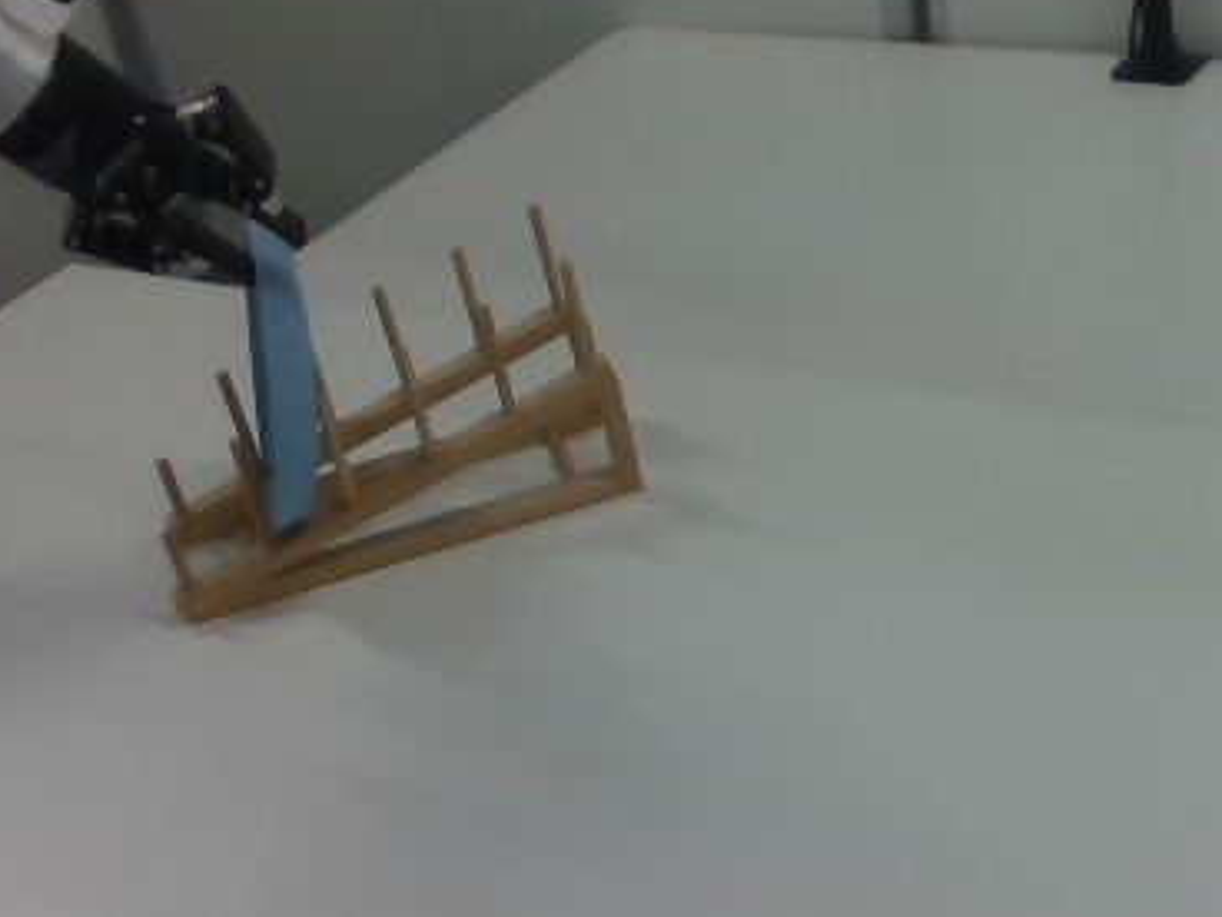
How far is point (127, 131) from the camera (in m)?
1.11
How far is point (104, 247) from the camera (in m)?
1.18
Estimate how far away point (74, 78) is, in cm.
108.2
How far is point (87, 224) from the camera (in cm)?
117.1
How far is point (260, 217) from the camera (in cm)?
118.2
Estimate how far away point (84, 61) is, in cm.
109.4
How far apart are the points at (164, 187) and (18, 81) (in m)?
0.11
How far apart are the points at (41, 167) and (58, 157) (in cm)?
1.3
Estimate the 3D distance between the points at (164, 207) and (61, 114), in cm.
9.6
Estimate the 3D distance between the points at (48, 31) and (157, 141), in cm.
8.7
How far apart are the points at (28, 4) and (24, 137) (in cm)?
7.1
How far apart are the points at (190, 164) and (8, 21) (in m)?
0.13
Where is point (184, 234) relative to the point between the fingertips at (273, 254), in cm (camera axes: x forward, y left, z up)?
-2.4, 4.6, 0.9
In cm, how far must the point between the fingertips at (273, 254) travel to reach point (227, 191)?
6.6
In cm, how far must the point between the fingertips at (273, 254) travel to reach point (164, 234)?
7.0
